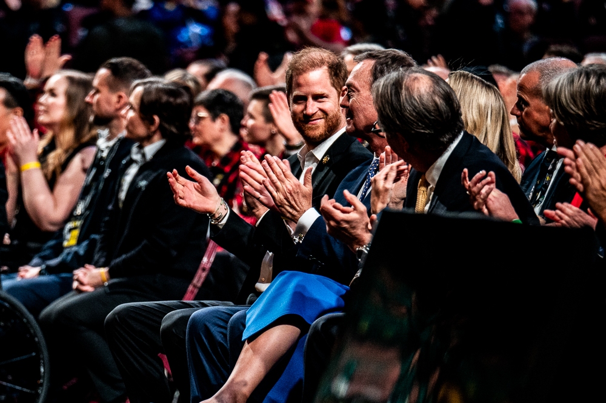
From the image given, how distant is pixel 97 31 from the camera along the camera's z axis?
1395cm

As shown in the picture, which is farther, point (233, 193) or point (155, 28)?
point (155, 28)

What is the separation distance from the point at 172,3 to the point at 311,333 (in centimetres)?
1193

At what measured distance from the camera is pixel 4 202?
878cm

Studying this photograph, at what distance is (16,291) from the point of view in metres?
8.68

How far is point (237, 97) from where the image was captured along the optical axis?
1089cm

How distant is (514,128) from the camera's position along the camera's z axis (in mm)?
9078

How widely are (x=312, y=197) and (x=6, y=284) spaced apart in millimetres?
2993

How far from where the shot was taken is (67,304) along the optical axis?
7828 mm

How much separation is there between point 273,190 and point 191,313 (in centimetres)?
95

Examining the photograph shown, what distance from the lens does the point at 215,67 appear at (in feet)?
46.0

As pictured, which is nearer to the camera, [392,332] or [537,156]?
[392,332]

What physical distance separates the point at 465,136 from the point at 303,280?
0.78 meters

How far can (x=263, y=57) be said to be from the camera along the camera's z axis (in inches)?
515

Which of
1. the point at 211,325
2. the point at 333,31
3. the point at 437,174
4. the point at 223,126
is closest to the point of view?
the point at 437,174

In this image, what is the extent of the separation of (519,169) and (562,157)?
50 centimetres

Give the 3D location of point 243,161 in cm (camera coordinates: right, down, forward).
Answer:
(-23, -15, 595)

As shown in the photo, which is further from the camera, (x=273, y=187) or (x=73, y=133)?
(x=73, y=133)

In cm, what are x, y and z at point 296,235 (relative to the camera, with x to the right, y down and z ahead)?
(-3, 13, 580)

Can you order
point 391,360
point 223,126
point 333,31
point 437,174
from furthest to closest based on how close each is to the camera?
point 333,31
point 223,126
point 437,174
point 391,360

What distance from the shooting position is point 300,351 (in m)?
5.53

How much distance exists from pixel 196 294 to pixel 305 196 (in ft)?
6.77

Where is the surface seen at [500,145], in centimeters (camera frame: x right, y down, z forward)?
(79, -22, 630)
